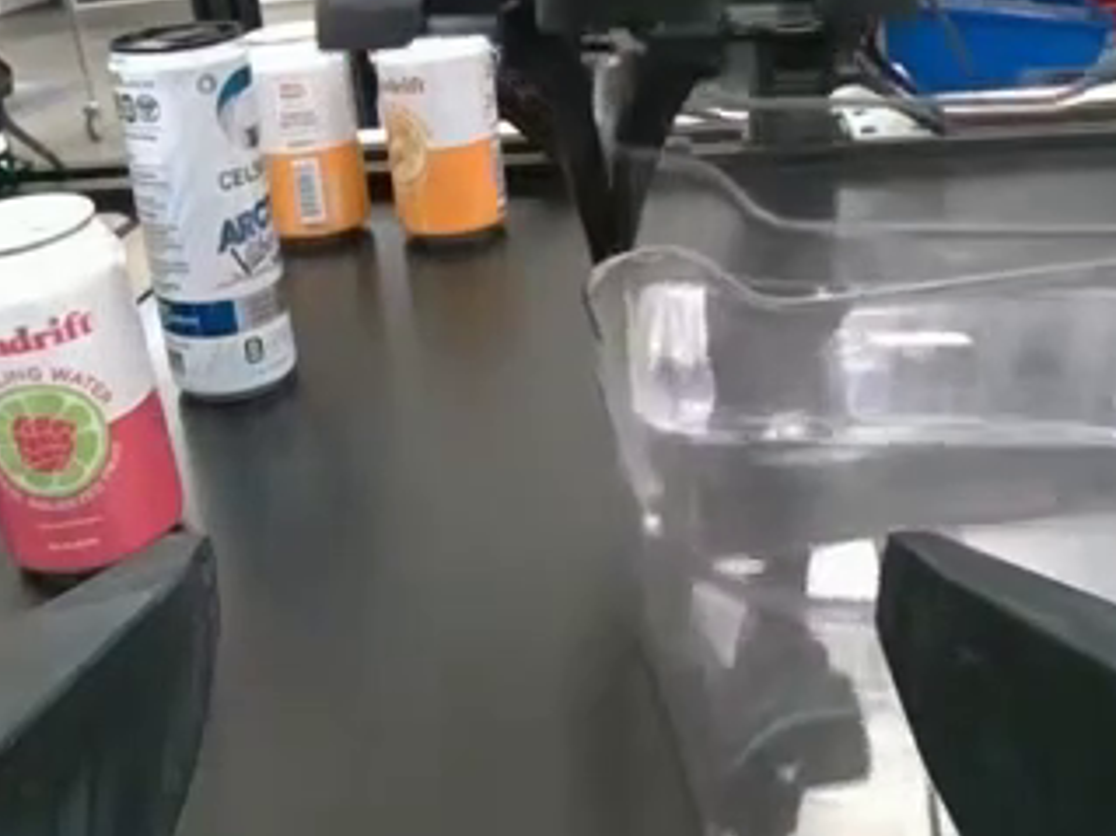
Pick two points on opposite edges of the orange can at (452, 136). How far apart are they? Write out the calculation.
Physical size ≈ 6.1 cm
Endpoints: (388, 144), (496, 132)
Size in the image = √((496 - 388)² + (144 - 132)²) = 109 px
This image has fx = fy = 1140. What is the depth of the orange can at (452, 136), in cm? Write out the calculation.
Distance = focal length · physical size / size in the image = 1140 · 6.1 / 109 = 63.8 cm
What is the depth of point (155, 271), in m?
0.486
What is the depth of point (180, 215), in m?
0.464
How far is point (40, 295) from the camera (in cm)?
34.9
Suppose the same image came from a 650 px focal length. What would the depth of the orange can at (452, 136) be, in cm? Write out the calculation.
Distance = focal length · physical size / size in the image = 650 · 6.1 / 109 = 36.4 cm
